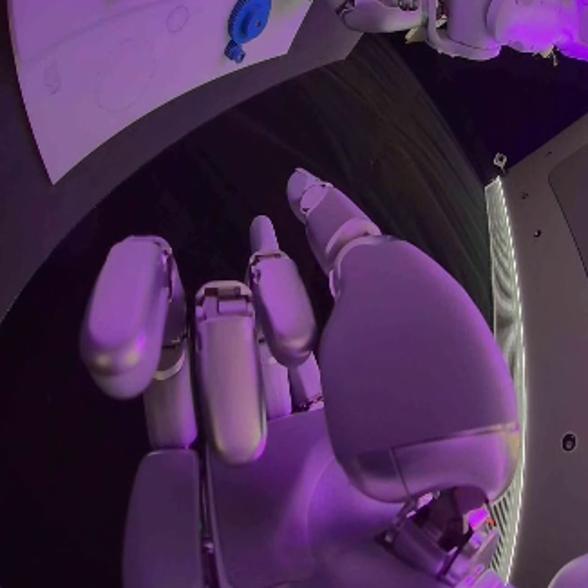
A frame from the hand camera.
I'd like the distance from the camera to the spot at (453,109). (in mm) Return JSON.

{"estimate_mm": 1972}

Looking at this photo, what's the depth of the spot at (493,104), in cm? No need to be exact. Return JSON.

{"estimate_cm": 175}

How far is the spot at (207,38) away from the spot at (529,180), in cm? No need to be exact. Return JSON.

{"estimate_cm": 294}

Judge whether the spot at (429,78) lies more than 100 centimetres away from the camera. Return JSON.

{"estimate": true}

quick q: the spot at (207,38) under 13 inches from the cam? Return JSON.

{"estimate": true}

